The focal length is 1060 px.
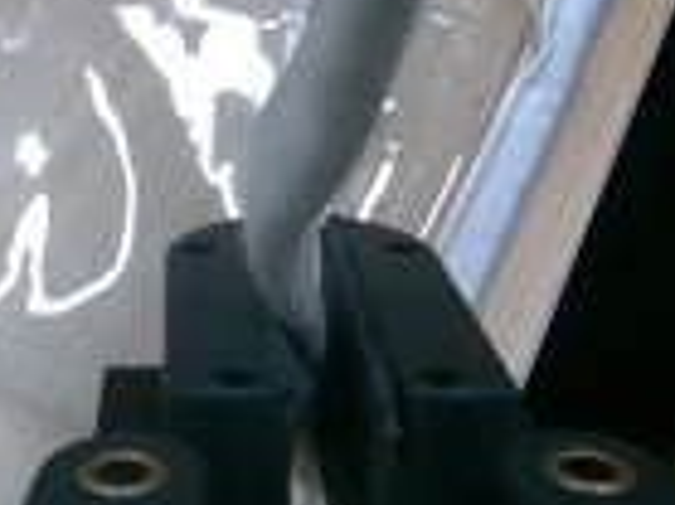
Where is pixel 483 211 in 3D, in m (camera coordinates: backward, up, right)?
(-0.184, 0.007, 0.024)

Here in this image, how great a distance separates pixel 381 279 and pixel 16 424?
0.081 meters

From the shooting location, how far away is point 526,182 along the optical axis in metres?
0.187

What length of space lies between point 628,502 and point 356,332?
0.030m

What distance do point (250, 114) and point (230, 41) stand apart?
0.017 meters

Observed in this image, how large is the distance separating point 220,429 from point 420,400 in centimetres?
1.6

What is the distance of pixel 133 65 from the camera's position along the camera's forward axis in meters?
0.194

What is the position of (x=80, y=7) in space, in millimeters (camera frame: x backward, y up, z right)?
(-201, 46, -49)

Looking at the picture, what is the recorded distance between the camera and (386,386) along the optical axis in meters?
0.086

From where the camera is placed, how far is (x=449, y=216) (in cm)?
18.3

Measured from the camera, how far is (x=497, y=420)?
3.25 inches

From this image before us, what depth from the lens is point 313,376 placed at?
0.342 ft

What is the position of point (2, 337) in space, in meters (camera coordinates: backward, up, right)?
(-0.165, -0.014, -0.054)

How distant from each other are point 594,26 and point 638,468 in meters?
0.143

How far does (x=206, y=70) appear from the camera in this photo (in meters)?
0.195

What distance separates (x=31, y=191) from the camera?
0.587 ft

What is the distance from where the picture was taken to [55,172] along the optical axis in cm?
18.2

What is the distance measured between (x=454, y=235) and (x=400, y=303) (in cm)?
8.6
